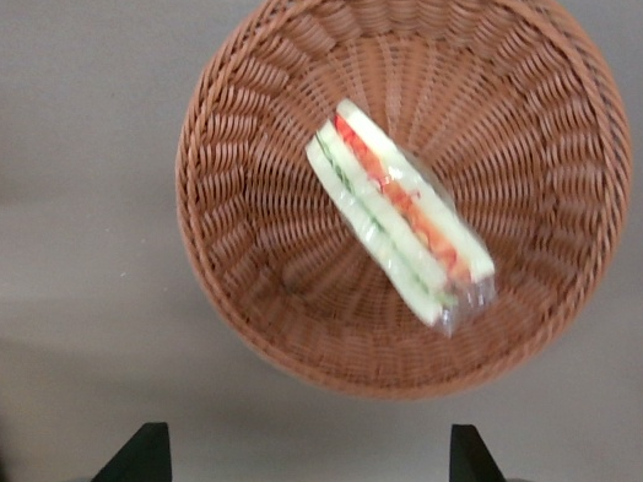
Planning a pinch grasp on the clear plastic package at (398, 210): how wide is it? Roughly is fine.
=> To grasp the clear plastic package at (398, 210), the gripper must open about 0.06 metres.
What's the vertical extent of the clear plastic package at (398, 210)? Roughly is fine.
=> The clear plastic package at (398, 210) rises 0.13 metres from the table.
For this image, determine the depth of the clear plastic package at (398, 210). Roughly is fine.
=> The depth of the clear plastic package at (398, 210) is 0.27 metres.
